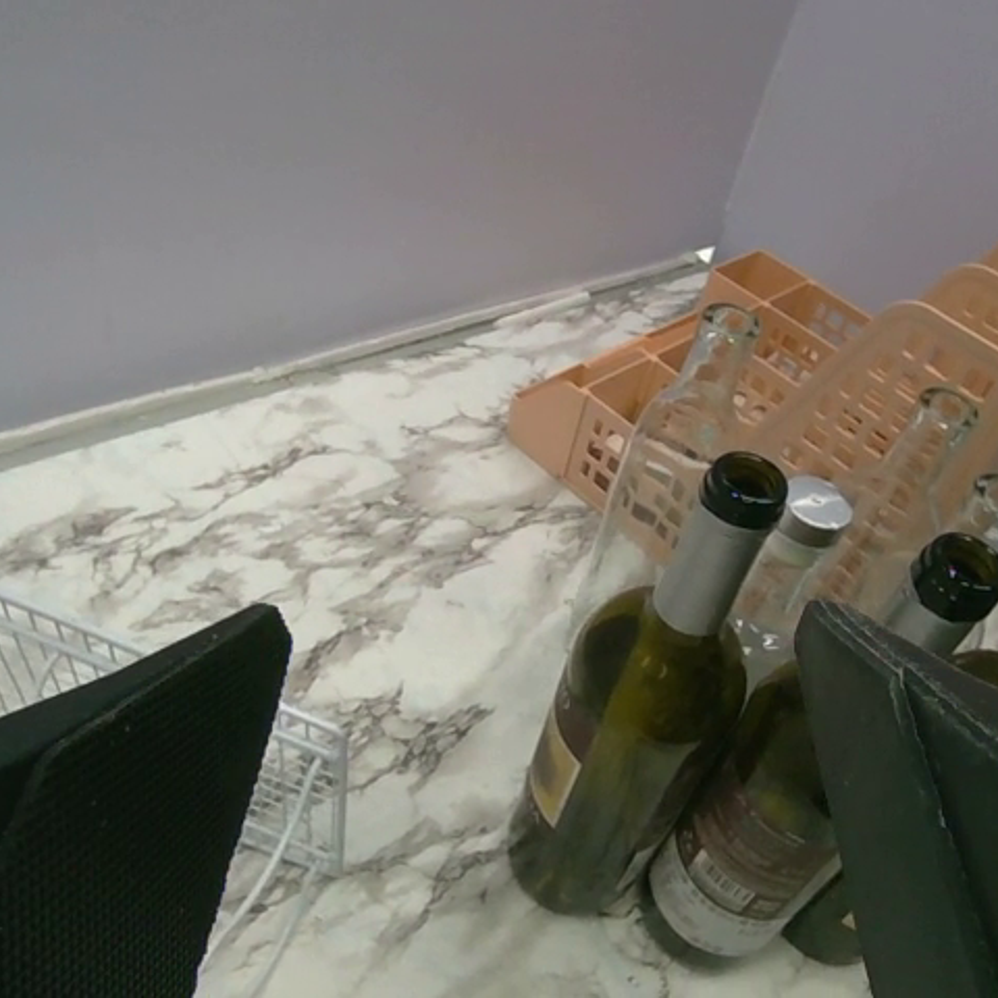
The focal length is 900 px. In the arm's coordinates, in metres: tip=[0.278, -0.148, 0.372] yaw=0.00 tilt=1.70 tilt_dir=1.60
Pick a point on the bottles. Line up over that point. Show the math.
Bottles: at (639, 718)
Spot straight below the gripper: below the image
Error right in the image ≈ 0.066 m
Error up in the image ≈ 0.106 m
Image right, in the arm's axes = (cos(yaw), sin(yaw)) = (cos(0.00), sin(0.00)) = (1.000, 0.000)
Image up, in the arm's axes = (-sin(yaw), cos(yaw)) = (0.000, 1.000)
Move = error right × image right + error up × image up = 0.066 × (1.000, 0.000) + 0.106 × (0.000, 1.000) = (0.066, 0.106) m
Goal = tip + move = (0.278, -0.148) + (0.066, 0.106) = (0.344, -0.042) m
Length of the move = √(0.066² + 0.106²) = 0.125 m
Lined up before the move (within 0.02 m)? 0.125 ≥ 0.02, so no
